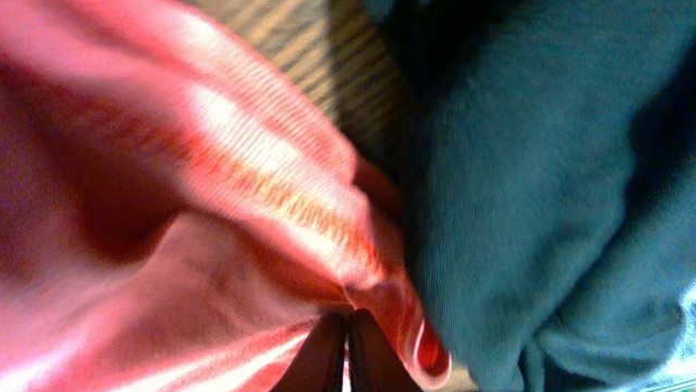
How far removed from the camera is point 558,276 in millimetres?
66

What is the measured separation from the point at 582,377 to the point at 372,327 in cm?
8.9

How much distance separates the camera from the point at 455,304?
0.250 ft

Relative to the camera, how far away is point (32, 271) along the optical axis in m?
0.064

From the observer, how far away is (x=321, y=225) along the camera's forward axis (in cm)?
7.4

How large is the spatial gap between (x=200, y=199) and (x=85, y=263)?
0.026 metres

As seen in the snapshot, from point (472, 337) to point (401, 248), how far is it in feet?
0.090

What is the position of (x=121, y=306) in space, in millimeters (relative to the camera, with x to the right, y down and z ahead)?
(-50, 24, 78)

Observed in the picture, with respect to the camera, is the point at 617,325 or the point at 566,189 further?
the point at 617,325

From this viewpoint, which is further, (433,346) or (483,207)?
(433,346)

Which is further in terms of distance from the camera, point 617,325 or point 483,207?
point 617,325

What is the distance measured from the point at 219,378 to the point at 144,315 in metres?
0.030

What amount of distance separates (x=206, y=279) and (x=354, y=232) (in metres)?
0.034

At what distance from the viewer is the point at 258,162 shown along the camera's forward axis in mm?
63

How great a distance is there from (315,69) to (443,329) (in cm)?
6.4

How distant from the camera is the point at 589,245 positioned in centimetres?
6.1

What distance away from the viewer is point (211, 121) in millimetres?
56

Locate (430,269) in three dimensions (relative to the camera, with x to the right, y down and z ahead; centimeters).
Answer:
(1.6, 1.4, 7.0)

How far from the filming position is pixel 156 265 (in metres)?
0.073

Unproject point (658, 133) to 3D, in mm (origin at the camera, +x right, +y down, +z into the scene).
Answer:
(40, -8, 46)

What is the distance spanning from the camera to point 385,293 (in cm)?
9.0
